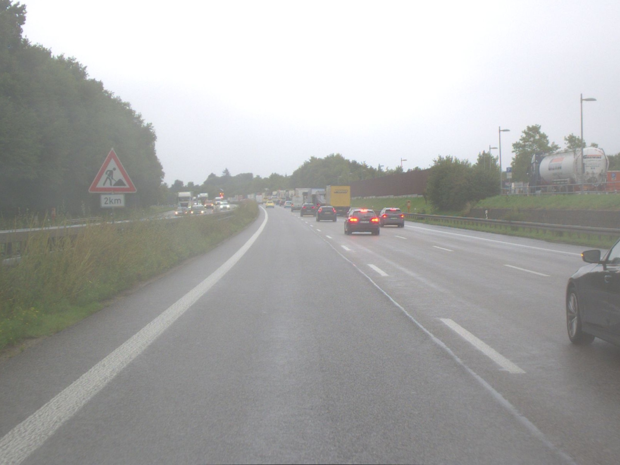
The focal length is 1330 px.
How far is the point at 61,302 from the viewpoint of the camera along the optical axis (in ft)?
60.0

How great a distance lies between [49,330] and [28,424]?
699cm

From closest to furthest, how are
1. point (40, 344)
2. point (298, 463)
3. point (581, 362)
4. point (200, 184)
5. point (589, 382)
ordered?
point (298, 463), point (589, 382), point (581, 362), point (40, 344), point (200, 184)

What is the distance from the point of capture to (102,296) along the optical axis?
20709 millimetres

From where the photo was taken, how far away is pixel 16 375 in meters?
11.8

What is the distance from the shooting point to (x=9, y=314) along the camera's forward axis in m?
15.6

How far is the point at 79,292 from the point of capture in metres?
20.0

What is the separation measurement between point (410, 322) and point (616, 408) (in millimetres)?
7462

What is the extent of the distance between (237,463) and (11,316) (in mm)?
8350

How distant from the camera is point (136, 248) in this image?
28.5 meters

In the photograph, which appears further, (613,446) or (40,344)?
(40,344)

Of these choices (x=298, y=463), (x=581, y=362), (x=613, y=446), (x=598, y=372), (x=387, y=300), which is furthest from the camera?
(x=387, y=300)

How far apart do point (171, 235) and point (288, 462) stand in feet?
88.3

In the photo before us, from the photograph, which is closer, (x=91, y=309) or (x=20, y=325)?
(x=20, y=325)

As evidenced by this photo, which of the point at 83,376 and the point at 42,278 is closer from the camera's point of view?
the point at 83,376

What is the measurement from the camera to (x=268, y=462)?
803cm

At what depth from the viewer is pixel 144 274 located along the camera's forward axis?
25893 mm

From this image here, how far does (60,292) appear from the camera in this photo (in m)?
19.1

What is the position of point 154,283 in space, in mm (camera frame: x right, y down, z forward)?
(-3143, 1015, 26784)

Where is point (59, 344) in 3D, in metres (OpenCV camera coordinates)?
(-2.76, 1.23, 14.62)

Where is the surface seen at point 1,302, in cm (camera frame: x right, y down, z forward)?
(-367, 83, 1579)

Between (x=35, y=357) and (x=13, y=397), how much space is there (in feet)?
8.94

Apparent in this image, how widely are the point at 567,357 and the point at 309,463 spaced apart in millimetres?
6266
